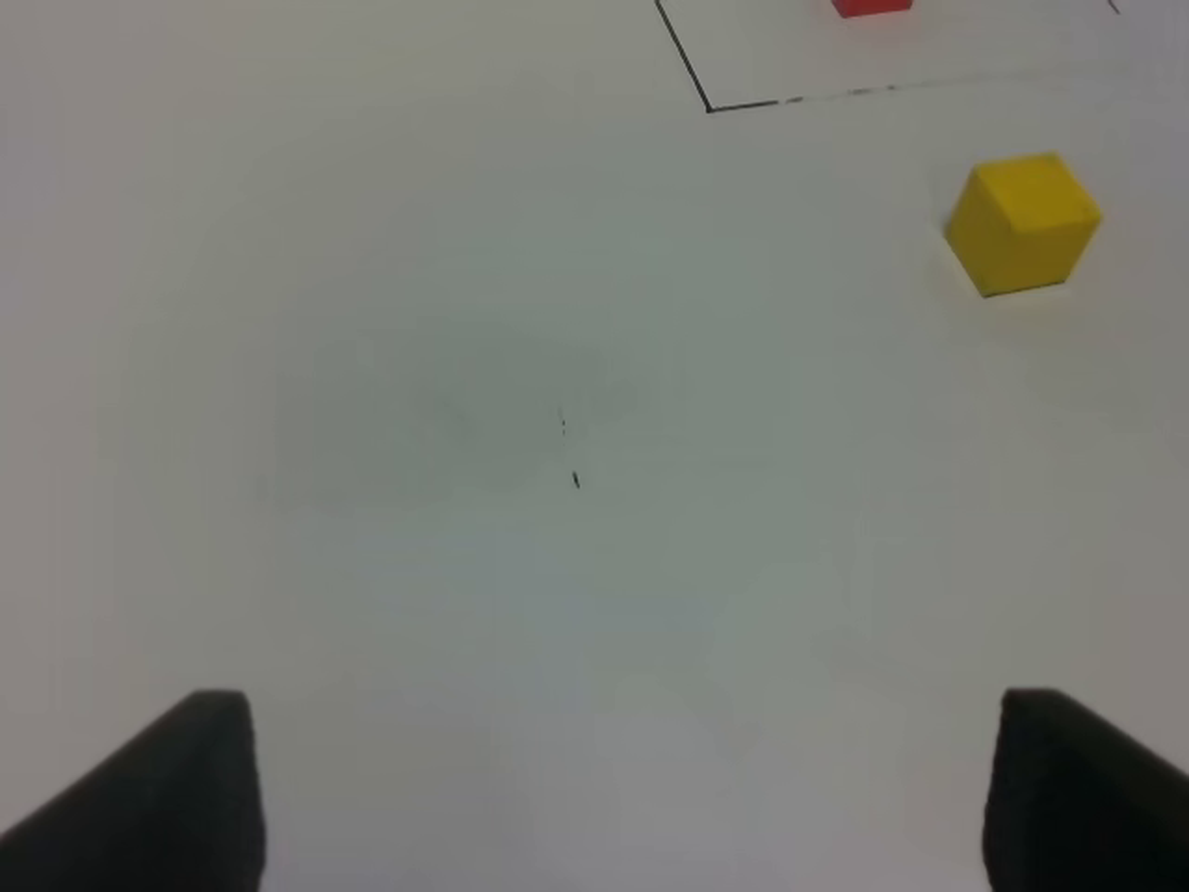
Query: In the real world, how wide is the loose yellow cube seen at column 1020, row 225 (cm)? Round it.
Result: Measured across, the loose yellow cube seen at column 1020, row 225 comes to 6 centimetres.
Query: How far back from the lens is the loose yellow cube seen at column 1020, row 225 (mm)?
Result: The loose yellow cube seen at column 1020, row 225 is at a depth of 443 millimetres.
